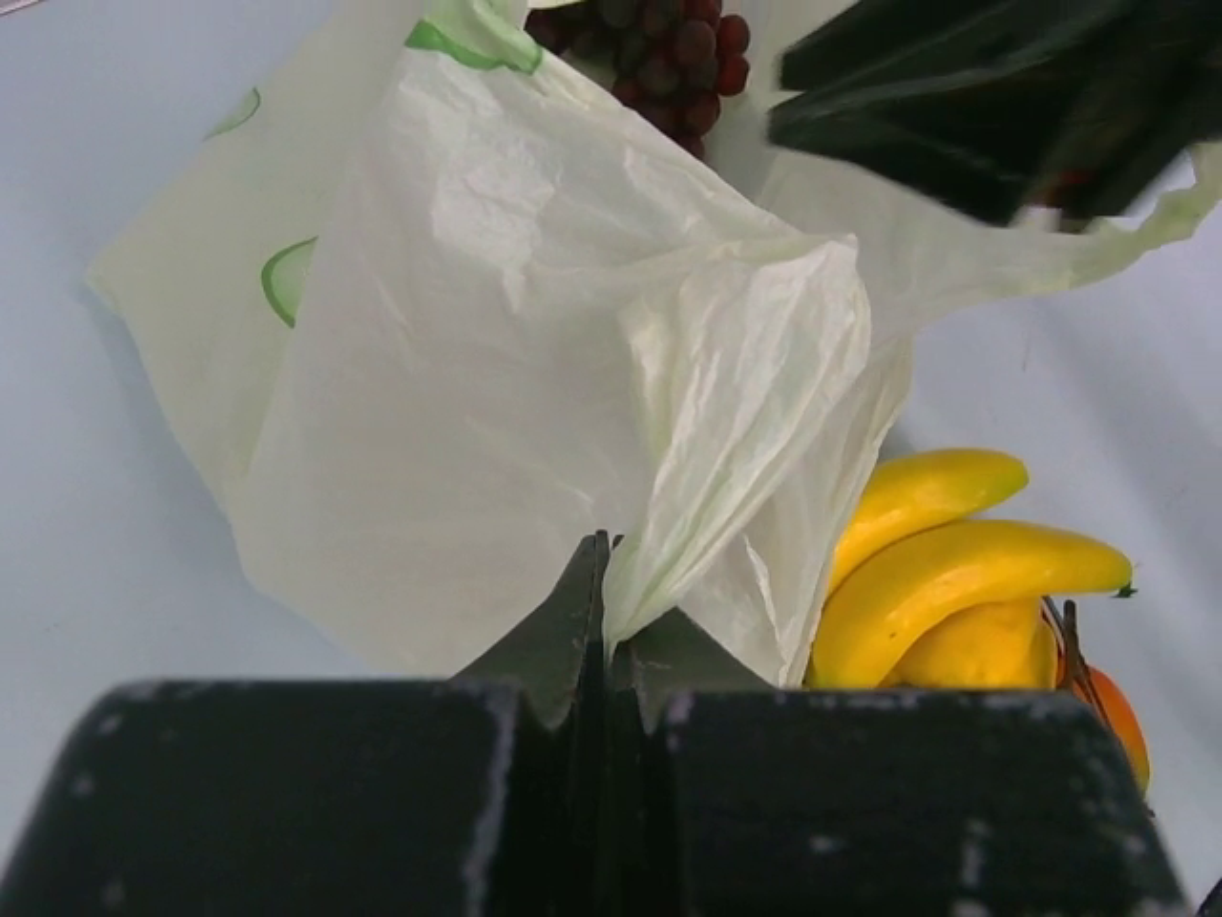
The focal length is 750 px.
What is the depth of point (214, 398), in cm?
30.6
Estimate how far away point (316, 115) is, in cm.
33.3
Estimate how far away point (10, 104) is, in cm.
30.9
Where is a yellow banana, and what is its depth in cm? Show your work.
Pixel: (919, 491)
Endpoints: (890, 461), (926, 528)
Size in the image = √((926 − 890)² + (528 − 461)²) = 76 px
Real size ≈ 3.3 cm
Distance = focal length × real size / size in the image = 750 × 3.3 / 76 = 32.6 cm
